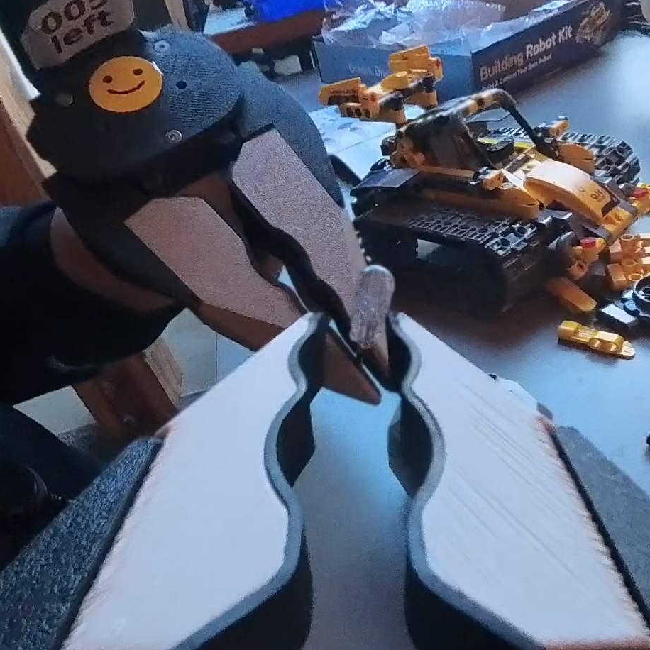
Could you estimate how much farther the point at 18,106 is from the camera than the point at 467,238 in cm? Leave out the unit. 79.4
Could you estimate how much farther the point at 235,31 is from the camera than the point at 643,556 in cm? Leave out the unit. 89.3
Could you estimate how much farther the point at 123,260 is from the camera than the point at 626,639 in cm? Leave out the unit. 13.5
From this vantage point, how far off is the point at 101,485 in cm? Leave out the unit. 8.5
Report the point-to-point distance between the point at 643,556 and the point at 467,238. Use cm. Leave out the unit. 25.3
